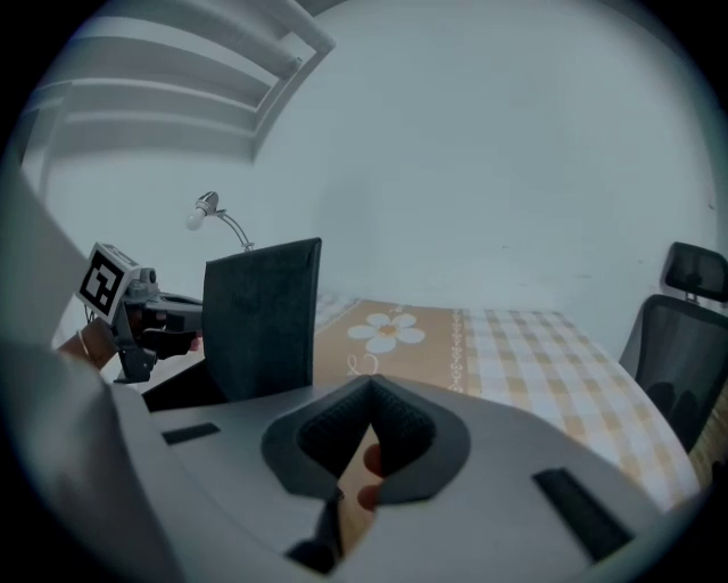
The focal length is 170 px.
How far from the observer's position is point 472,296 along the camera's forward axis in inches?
17.85

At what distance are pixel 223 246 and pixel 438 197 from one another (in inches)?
34.15

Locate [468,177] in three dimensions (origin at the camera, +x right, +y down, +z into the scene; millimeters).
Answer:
(261, -301, 370)

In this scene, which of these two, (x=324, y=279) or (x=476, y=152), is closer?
(x=476, y=152)

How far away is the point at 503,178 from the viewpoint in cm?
33.1

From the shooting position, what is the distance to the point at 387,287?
21.96 inches

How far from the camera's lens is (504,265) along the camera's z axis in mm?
395

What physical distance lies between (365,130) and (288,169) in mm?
361

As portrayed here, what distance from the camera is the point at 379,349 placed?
327 millimetres

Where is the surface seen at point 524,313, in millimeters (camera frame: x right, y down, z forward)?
(430, 65, 376)

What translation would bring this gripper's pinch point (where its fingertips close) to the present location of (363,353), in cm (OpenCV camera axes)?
(-0.5, 6.9, 21.2)

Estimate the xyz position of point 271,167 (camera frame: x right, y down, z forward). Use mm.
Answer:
(-448, -558, 620)

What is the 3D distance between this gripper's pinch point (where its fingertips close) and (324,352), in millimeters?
248

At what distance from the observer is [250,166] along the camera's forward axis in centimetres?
65.6

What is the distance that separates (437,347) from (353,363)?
163mm

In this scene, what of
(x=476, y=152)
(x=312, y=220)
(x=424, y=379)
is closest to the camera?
(x=424, y=379)

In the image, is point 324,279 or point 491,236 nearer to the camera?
point 491,236

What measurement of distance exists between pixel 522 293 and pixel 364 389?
531 mm

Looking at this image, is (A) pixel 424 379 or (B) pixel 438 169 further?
(B) pixel 438 169

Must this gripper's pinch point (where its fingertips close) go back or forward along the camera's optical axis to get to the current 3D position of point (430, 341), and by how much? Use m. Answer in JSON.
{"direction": "forward", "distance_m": 0.228}

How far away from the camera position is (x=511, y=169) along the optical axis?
31.4 centimetres

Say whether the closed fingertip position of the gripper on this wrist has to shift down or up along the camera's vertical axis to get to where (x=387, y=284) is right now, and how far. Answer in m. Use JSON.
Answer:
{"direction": "up", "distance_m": 0.073}

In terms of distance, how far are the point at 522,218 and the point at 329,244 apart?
609mm

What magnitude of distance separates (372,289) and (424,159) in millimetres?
431

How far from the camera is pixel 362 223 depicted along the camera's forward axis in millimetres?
531

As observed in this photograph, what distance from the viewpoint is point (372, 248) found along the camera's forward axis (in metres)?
0.542

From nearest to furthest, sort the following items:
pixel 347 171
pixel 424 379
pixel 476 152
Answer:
pixel 424 379, pixel 476 152, pixel 347 171
